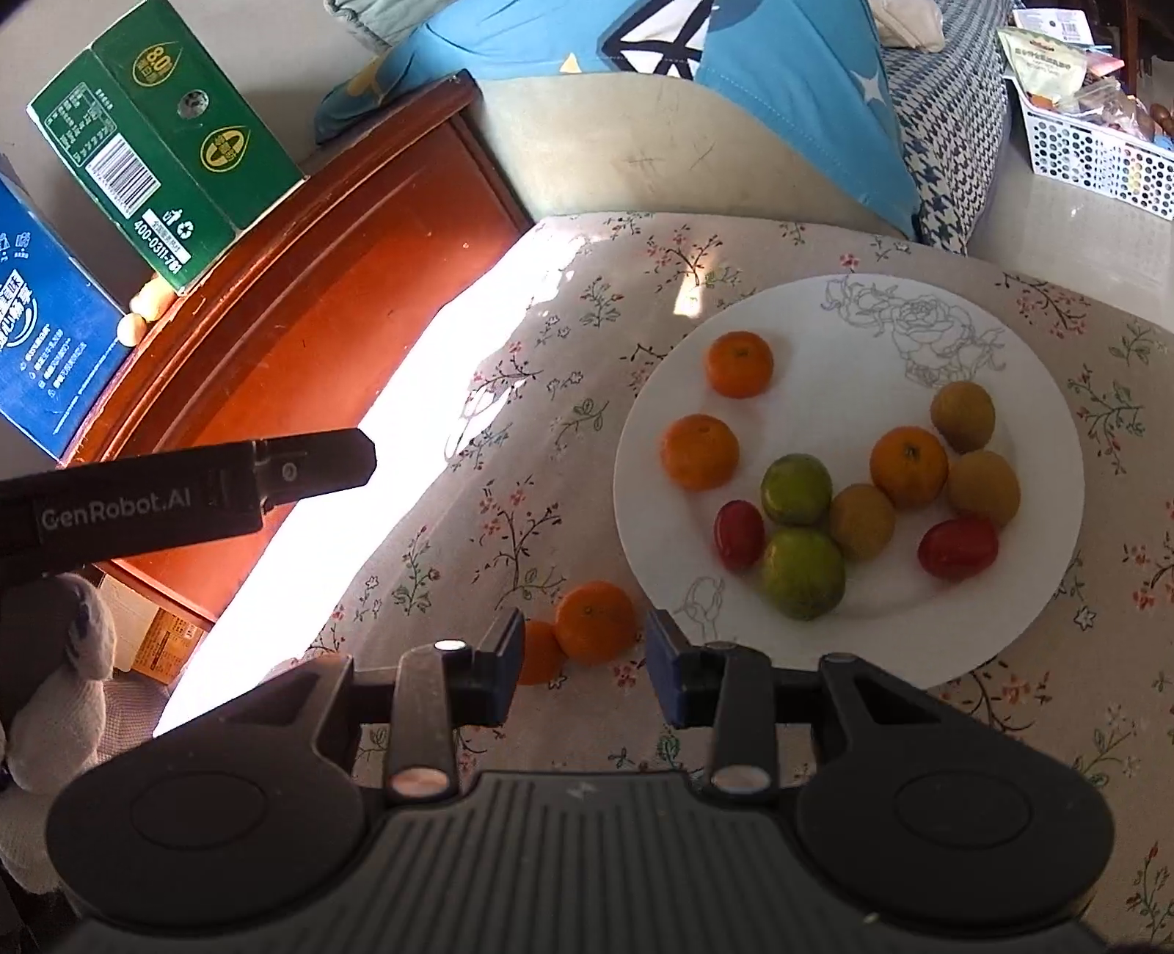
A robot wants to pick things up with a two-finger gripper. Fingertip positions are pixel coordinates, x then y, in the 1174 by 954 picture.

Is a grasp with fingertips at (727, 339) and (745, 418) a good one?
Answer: Yes

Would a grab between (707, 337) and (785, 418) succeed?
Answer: Yes

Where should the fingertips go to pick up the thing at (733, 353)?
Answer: [[676, 359], [816, 392]]

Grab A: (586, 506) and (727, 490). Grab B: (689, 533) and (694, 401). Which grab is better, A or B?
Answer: B

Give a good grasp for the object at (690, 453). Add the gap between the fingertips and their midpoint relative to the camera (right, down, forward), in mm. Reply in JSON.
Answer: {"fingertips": [[646, 488], [759, 432]], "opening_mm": 54, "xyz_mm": [52, -14, 225]}

